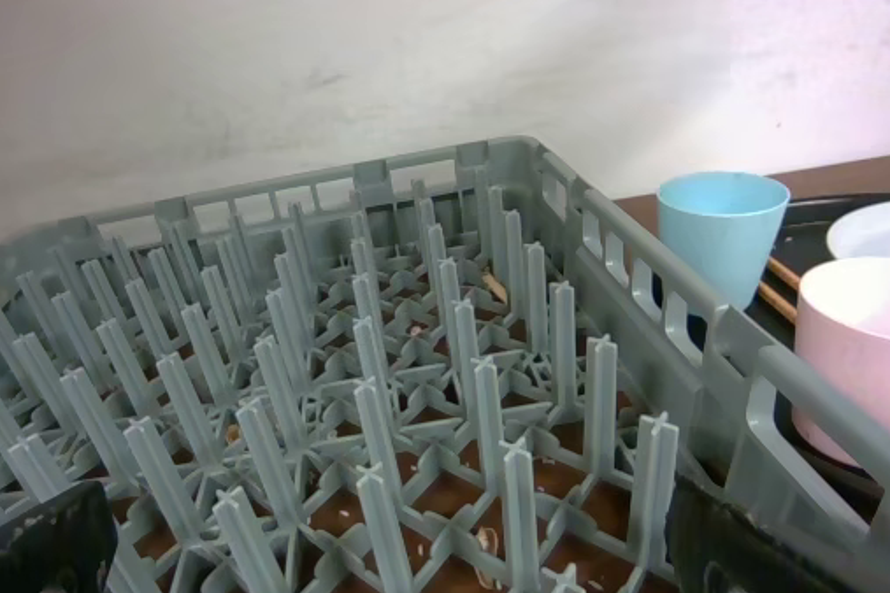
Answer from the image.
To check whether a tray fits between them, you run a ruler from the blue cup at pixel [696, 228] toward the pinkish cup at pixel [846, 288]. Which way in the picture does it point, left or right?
Right.

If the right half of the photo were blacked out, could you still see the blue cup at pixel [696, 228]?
No.

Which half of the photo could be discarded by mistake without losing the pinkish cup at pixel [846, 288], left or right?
Left.

